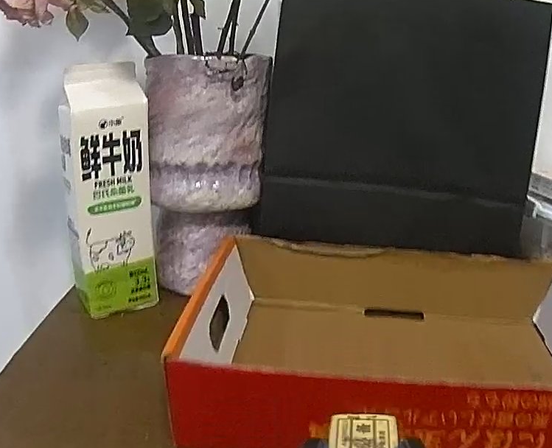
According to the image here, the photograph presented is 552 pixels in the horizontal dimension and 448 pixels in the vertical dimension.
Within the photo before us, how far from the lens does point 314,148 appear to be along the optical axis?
513 millimetres

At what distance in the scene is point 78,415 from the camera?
1.206 feet

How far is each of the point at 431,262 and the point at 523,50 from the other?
22.1 cm

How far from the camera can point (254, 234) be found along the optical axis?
0.55m

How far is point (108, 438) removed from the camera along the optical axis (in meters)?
0.34

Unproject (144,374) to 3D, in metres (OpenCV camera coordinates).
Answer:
(-0.108, 0.116, 0.422)

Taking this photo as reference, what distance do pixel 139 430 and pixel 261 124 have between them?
0.997ft

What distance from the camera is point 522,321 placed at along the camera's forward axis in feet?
1.69

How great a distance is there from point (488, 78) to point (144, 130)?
313 millimetres

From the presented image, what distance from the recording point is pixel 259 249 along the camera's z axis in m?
0.52

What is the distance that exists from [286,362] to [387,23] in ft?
1.03

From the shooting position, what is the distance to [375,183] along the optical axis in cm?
51.6

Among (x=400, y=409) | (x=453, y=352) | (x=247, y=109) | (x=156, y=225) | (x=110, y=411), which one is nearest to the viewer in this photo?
(x=400, y=409)

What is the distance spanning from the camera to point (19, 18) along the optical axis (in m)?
0.39

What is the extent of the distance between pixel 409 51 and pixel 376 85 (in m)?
0.04

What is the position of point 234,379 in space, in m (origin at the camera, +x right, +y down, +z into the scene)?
(-0.025, 0.088, 0.307)

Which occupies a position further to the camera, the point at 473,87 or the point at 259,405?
the point at 473,87

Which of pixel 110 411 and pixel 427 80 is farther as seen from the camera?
pixel 427 80

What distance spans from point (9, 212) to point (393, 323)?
51.1cm

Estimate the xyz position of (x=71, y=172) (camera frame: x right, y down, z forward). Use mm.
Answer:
(-184, -50, 470)

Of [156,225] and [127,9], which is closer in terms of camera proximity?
[127,9]

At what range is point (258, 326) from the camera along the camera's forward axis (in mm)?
497

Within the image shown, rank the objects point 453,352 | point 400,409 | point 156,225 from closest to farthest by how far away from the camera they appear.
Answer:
1. point 400,409
2. point 453,352
3. point 156,225
